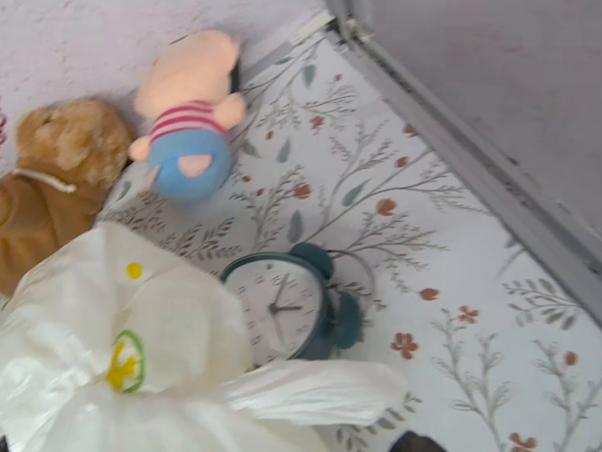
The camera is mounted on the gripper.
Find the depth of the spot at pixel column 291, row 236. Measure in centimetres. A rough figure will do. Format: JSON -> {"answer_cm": 38}
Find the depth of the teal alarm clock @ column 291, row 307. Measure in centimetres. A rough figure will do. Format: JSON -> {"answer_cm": 30}
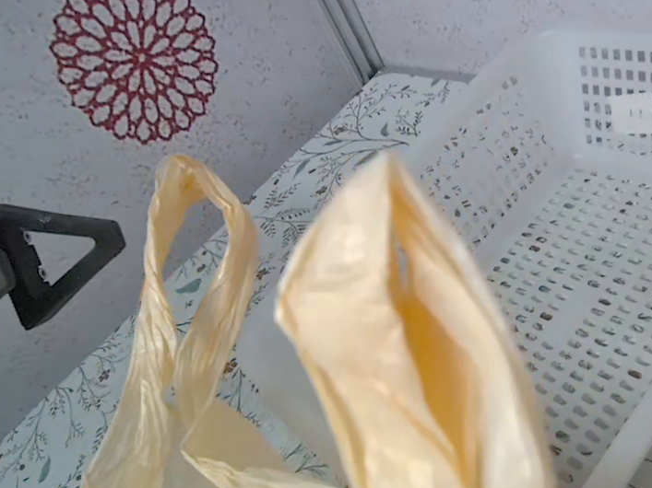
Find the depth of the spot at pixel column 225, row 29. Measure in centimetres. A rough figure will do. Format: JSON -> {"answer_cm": 80}
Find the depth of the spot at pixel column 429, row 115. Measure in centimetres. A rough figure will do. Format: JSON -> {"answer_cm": 70}
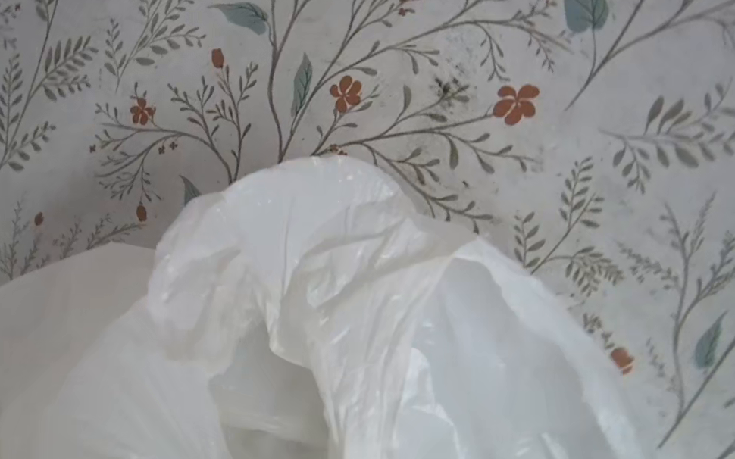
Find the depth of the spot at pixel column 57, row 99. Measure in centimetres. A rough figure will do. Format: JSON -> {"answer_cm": 26}
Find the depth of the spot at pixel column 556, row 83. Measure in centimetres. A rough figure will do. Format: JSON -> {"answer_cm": 27}
